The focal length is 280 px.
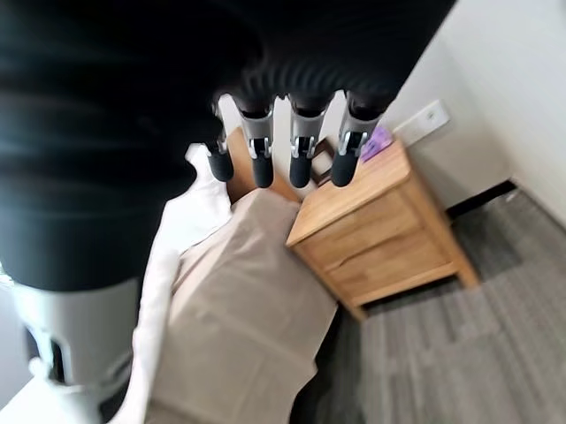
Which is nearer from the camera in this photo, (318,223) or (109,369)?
(109,369)

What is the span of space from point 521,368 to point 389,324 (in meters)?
0.331

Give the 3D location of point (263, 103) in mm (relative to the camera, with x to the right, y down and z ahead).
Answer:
(-3, -49, 112)

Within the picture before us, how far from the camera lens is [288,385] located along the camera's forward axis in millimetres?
640

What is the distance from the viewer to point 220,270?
693 millimetres

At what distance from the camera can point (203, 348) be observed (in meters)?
0.567

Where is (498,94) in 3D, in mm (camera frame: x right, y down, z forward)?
(530, -303, 645)

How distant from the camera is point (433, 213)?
2.166 feet

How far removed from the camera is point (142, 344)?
490 mm

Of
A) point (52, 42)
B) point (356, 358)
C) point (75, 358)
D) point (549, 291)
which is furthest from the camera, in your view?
point (356, 358)

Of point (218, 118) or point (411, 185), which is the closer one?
point (218, 118)

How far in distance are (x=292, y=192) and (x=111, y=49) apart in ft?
3.410

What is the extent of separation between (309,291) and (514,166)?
0.707 m

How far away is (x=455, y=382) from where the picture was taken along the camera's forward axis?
0.605 m

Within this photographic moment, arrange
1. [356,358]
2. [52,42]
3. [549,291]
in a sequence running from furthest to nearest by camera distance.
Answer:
[356,358] → [549,291] → [52,42]

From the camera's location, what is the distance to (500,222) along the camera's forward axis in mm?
835

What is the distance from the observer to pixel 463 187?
0.939 meters

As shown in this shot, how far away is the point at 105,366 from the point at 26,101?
0.063m

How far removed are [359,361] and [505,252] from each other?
19.67 inches

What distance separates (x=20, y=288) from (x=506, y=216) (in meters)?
1.086

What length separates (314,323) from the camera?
0.790m

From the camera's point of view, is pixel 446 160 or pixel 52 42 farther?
pixel 446 160

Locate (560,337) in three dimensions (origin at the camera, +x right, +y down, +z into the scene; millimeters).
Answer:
(560, 217, 529)
